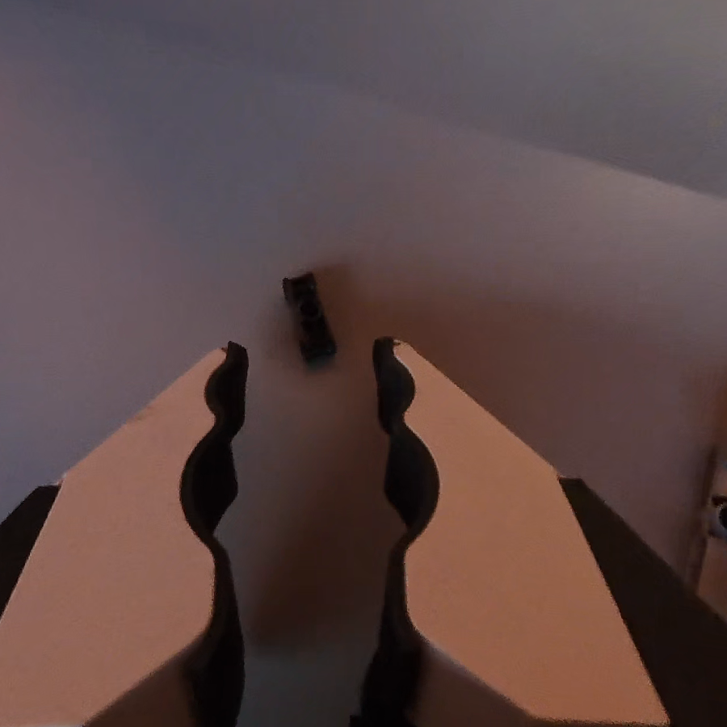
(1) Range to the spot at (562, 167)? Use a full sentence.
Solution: In camera coordinates, the spot at (562, 167) has a depth of 19.5 cm.
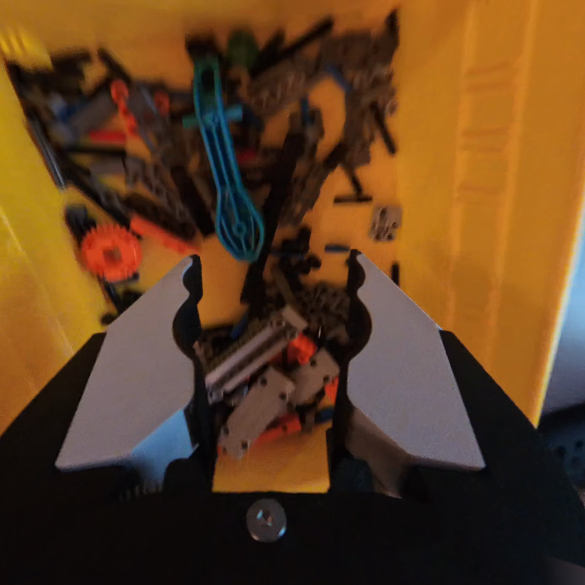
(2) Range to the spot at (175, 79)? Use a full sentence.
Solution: In camera coordinates, the spot at (175, 79) has a depth of 15.7 cm.
